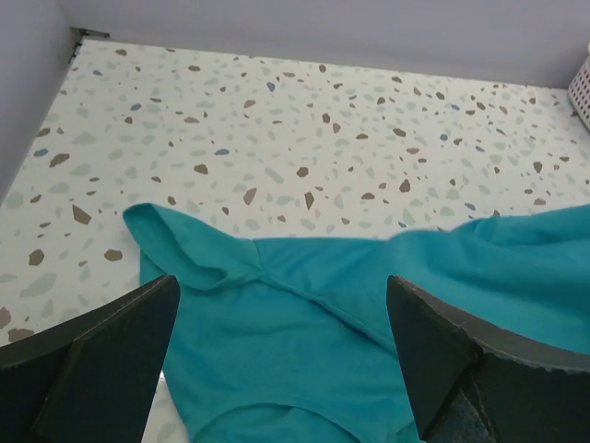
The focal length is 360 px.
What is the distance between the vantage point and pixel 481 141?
55.4 centimetres

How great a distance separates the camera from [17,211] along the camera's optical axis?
0.39 metres

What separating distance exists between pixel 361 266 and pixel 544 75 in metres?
0.56

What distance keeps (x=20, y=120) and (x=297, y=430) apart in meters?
0.51

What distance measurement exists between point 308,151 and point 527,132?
14.69 inches

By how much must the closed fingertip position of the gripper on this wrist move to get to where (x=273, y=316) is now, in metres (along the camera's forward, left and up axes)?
(0.220, 0.020, -0.069)

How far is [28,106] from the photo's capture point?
0.49 meters

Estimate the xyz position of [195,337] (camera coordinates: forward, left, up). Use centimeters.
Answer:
(34.9, 10.2, -11.0)

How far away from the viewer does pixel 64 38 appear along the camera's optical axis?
570 millimetres

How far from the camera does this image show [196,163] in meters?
0.46

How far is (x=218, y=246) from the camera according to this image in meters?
0.40

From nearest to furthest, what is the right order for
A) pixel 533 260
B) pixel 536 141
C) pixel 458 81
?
1. pixel 533 260
2. pixel 536 141
3. pixel 458 81

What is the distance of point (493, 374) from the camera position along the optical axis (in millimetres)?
69

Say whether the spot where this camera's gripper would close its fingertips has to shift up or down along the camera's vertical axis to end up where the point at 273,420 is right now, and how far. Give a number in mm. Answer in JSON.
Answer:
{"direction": "down", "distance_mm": 150}

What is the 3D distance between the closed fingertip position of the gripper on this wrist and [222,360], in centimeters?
22.9

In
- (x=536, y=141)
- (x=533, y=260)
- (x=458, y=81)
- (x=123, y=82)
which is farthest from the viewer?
(x=458, y=81)

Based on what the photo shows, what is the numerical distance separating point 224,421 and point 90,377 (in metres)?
0.27

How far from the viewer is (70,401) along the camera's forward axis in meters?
0.08

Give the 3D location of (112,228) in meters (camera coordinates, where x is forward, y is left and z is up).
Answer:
(0.399, 0.210, -0.004)

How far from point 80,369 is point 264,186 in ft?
1.26

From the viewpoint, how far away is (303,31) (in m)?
0.59

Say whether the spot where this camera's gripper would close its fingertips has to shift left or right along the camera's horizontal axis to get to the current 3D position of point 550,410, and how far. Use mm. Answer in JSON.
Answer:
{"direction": "right", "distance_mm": 47}

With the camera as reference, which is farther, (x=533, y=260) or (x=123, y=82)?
(x=123, y=82)

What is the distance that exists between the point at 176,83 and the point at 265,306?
368 mm

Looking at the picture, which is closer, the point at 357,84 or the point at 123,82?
the point at 123,82

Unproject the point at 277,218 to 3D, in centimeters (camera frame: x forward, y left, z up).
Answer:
(43.4, 2.9, 0.8)
